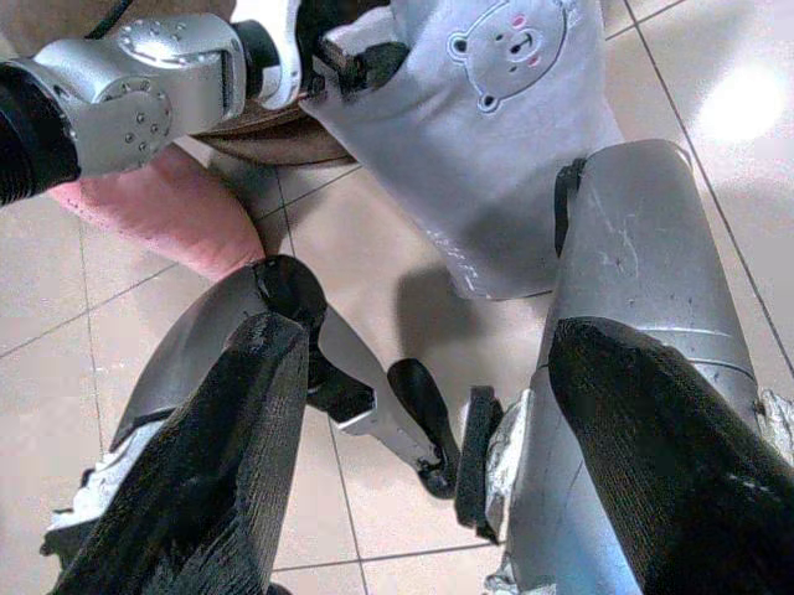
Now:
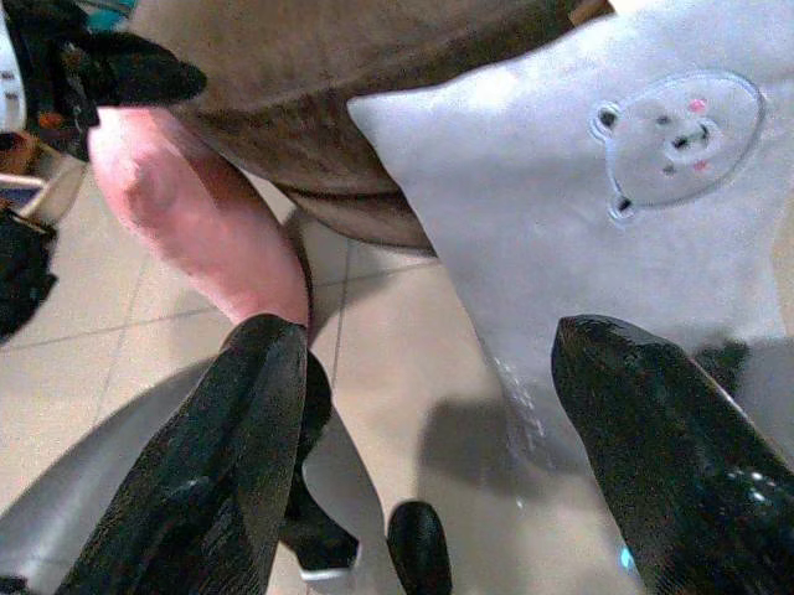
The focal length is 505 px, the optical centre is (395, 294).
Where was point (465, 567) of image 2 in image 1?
[450, 393]
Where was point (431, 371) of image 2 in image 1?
[381, 259]
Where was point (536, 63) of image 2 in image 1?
[400, 10]
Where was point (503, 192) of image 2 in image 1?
[402, 112]
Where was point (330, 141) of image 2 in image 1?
hidden
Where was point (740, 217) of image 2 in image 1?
[568, 86]
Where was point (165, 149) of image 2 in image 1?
hidden
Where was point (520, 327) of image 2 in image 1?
[441, 206]
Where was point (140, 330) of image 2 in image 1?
[107, 305]
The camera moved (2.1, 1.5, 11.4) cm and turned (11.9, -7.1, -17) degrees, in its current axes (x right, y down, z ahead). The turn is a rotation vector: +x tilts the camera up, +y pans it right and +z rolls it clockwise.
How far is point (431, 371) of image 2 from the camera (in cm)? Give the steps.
Match in image 1: (381, 259)
Lens distortion: small
Without the rotation = (381, 259) rotated by (-11.9, 7.1, 17) degrees = (439, 370)
Parallax in x = 439 − 431 = 8 px, too small to triangulate
Depth by eye ≈ 64.7 cm
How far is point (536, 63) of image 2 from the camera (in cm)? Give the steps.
Match in image 1: (400, 10)
Lens distortion: small
Without the rotation = (400, 10) rotated by (-11.9, 7.1, 17) degrees = (522, 152)
Parallax in y = 152 − 63 = 89 px
Pixels from centre = 152 − 294 = -142 px
Depth = (focal length × move down − pixels from centre × move ahead) / parallax = (505 × 1.5 − (-142) × 11.4) / 89 = (757.5 − (-1618.8)) / 89 = 2376.3 / 89 = 26.7 cm
